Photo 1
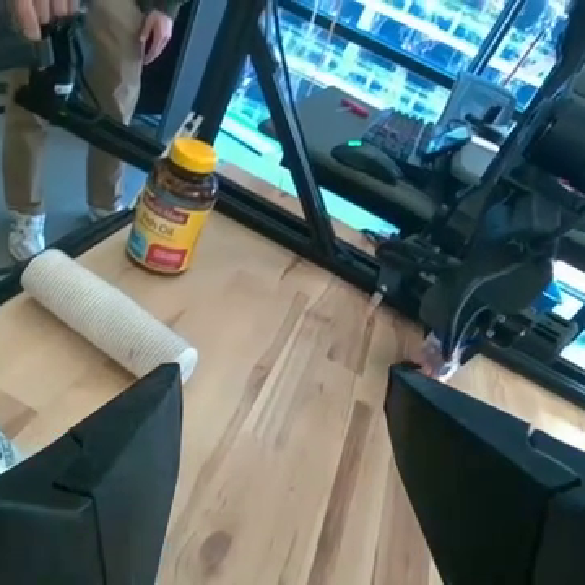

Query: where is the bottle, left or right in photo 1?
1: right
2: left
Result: 2
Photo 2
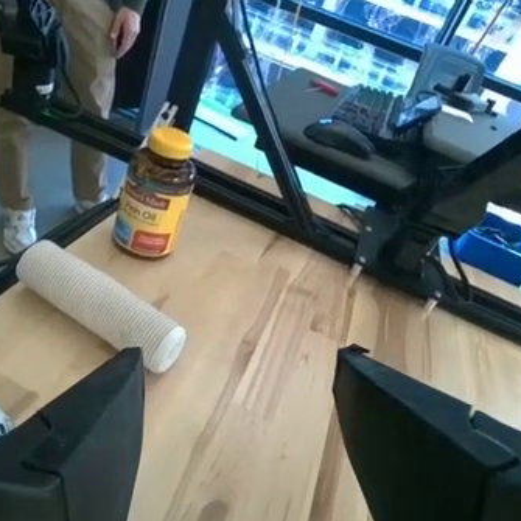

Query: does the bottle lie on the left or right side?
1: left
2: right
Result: 1
